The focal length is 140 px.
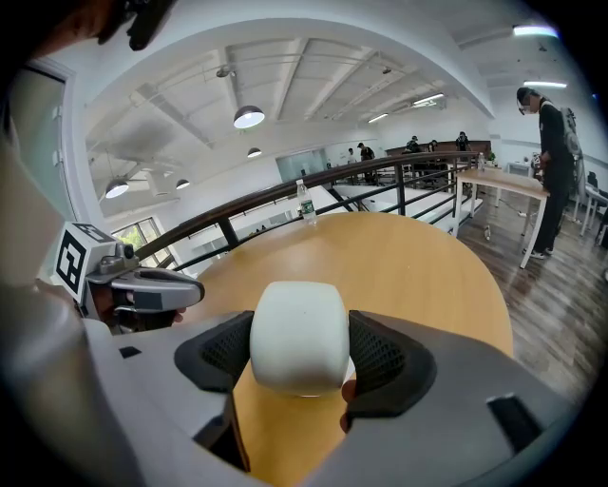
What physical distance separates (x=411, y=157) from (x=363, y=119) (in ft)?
22.630

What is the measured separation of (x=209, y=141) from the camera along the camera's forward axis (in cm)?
399.1

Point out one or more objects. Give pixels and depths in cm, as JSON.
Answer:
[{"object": "white cup", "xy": [296, 334], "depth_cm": 6.7}]

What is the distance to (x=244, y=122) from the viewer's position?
1810 mm

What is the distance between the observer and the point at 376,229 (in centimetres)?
50.1

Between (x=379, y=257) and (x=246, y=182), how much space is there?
610.5 centimetres

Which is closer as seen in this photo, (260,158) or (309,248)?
(309,248)

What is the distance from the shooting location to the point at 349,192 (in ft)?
17.025

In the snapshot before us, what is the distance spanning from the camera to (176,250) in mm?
4105

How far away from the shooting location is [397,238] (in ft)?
1.361

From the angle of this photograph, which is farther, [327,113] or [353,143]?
[353,143]

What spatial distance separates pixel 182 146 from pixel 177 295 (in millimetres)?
5850

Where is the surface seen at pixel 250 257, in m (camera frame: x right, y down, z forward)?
(-0.227, 0.074, 0.592)

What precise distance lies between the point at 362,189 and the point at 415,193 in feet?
6.488

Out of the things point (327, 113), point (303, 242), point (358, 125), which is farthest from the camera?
point (358, 125)

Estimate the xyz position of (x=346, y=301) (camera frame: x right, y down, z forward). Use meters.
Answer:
(0.090, 0.128, 0.280)

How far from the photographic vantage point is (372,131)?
5592mm

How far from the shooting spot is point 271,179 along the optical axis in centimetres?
561.2
